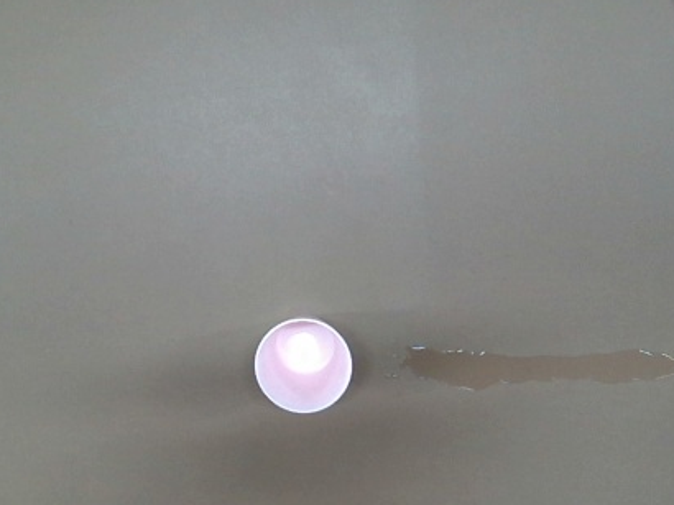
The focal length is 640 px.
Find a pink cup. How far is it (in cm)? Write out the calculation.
Pixel: (303, 366)
Opposite edges: (303, 319), (303, 413)
Size in the image = 413 - 319 = 94 px
Real size ≈ 8.7 cm
Distance from the camera = focal length × real size / size in the image = 640 × 8.7 / 94 = 59.2 cm
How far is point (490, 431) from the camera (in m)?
0.595
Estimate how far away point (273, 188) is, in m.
0.566
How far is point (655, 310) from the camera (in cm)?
57.8
